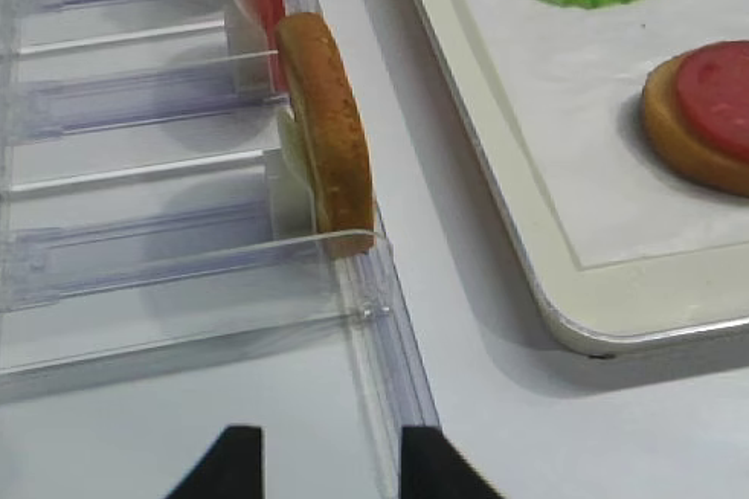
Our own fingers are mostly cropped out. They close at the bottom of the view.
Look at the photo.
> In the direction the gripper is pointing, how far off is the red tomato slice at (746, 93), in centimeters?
Approx. 26.7 centimeters.
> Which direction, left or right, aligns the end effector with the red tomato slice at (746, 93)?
Pretty sure it's right.
